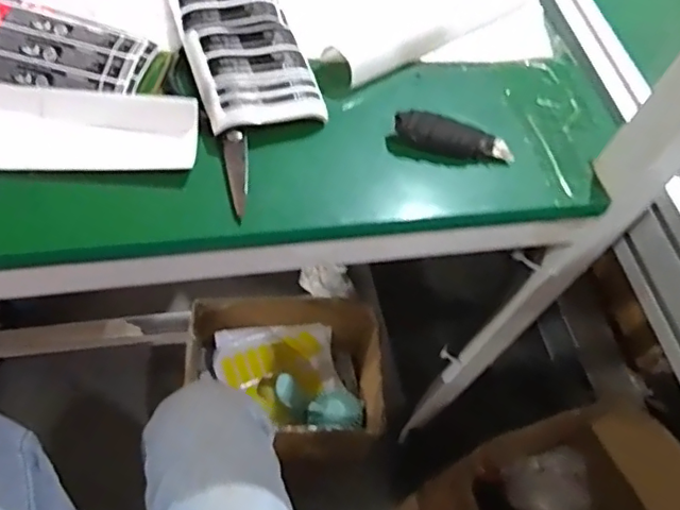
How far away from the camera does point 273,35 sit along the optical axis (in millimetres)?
512

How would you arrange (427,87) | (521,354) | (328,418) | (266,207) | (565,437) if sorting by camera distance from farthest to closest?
(521,354) → (328,418) → (565,437) → (427,87) → (266,207)

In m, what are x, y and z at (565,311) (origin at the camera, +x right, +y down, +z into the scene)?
(0.440, 0.113, 1.239)

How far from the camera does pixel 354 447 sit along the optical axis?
40.10 inches

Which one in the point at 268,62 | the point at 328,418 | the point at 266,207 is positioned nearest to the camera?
the point at 266,207

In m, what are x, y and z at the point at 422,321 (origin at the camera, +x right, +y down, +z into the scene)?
(0.170, 0.143, 1.301)

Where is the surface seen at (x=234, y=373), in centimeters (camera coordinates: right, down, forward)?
(-20.9, 23.2, 114.7)

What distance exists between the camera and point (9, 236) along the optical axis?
412 mm

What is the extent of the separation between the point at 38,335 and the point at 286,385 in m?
0.492

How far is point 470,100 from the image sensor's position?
54.4cm

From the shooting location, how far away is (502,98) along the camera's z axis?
1.814ft

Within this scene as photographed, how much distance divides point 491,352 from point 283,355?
1.669ft

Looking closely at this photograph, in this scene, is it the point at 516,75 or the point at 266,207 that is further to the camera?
the point at 516,75

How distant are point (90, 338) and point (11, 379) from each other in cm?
16.2

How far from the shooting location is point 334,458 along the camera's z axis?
1.033 m

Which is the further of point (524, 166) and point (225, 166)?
point (524, 166)

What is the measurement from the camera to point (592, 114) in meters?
0.552

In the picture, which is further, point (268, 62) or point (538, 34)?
point (538, 34)

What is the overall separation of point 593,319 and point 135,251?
39.61 inches

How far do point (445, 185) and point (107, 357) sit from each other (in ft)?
3.015

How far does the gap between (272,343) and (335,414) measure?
0.182 m

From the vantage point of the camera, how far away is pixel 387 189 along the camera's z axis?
0.472 metres

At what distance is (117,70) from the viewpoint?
1.534 feet
